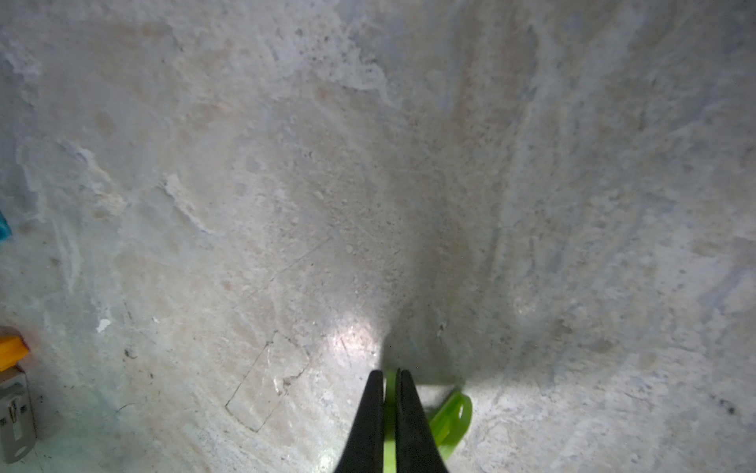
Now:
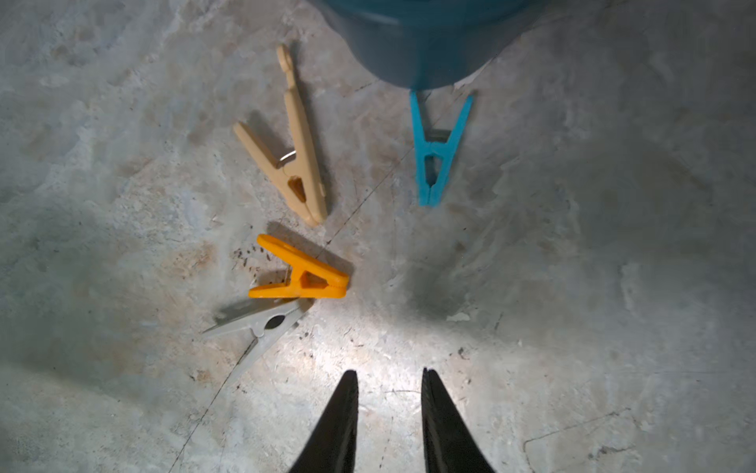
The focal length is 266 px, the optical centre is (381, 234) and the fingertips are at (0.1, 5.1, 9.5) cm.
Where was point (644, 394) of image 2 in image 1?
[279, 307]
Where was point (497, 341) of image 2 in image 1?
[141, 328]
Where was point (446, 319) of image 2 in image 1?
[98, 332]
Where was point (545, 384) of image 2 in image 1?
[200, 346]
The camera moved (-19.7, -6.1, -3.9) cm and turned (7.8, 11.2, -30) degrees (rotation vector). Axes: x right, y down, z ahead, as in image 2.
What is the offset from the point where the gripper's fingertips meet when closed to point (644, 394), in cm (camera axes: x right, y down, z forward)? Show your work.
Match in image 1: (279, 307)
Lens distortion: small
Without the rotation = (279, 307) rotated by (-7.8, -11.2, 30) degrees = (173, 271)
Shift in x = 173 - 644 = -471 px
Pixels from centre = 173 - 381 = -208 px
Depth = (focal length · move right - pixels from centre · move ahead) / shift = (266 · (-19.7) - (-208) · (-3.9)) / (-471) = (-5240.2 - 811.2) / (-471) = -6051.4 / (-471) = 12.8 cm
Right of the camera ≈ 12.7 cm
Down from the camera ≈ 7.2 cm
Offset = (right, down, depth) - fingertips = (12.7, 7.2, 12.8) - (0.1, 5.1, 9.5) = (12.6, 2.1, 3.3) cm
Would closing now pinch that exact spot? no
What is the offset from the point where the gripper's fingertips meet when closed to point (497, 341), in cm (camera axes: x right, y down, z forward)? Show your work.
Match in image 1: (141, 328)
Lens distortion: small
Without the rotation = (141, 328) rotated by (-7.8, -11.2, 30) degrees = (-16, 208)
Shift in x = -16 - 497 = -513 px
Pixels from centre = -16 - 381 = -397 px
Depth = (focal length · move right - pixels from centre · move ahead) / shift = (266 · (-19.7) - (-397) · (-3.9)) / (-513) = (-5240.2 - 1548.3) / (-513) = -6788.5 / (-513) = 13.2 cm
Right of the camera ≈ 5.8 cm
Down from the camera ≈ 5.0 cm
Offset = (right, down, depth) - fingertips = (5.8, 5.0, 13.2) - (0.1, 5.1, 9.5) = (5.7, -0.1, 3.7) cm
Would closing now pinch that exact spot? no
